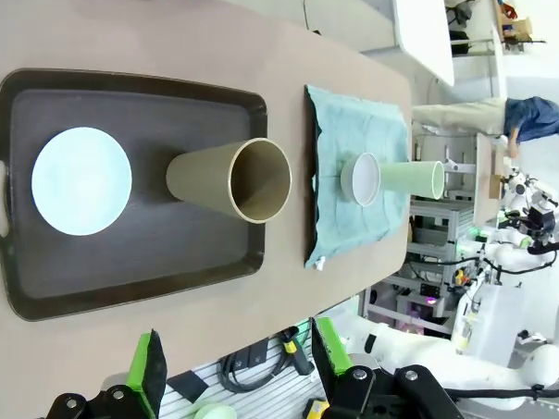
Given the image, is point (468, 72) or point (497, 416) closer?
point (497, 416)

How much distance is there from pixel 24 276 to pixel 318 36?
2.179 feet

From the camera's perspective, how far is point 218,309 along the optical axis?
528 mm

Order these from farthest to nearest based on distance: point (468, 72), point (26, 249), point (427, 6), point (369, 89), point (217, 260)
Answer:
1. point (468, 72)
2. point (427, 6)
3. point (369, 89)
4. point (217, 260)
5. point (26, 249)

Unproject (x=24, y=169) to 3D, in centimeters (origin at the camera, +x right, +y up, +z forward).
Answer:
(-28.8, 4.8, 30.2)

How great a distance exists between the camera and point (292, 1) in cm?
174.7

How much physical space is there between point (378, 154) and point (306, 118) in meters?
0.27

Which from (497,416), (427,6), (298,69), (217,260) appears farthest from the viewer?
(497,416)

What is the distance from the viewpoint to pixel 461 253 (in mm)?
2114

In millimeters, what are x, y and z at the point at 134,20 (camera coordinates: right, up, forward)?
(-191, 256, 373)

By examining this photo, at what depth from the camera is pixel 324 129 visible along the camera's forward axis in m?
0.65

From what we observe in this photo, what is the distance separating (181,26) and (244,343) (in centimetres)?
54.0

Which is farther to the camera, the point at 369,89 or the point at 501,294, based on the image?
the point at 501,294

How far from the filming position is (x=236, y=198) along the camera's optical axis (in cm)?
42.1

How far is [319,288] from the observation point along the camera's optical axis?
2.348 feet

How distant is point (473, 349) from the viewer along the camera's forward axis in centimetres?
198.2

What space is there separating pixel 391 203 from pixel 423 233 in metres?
1.90

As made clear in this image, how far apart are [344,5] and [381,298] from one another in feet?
8.24

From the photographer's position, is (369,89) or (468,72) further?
(468,72)

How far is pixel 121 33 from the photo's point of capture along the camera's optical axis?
0.36 metres

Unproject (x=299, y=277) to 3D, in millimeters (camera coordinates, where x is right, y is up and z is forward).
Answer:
(40, -137, 662)

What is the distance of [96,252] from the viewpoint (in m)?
0.38

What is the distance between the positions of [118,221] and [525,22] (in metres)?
4.51
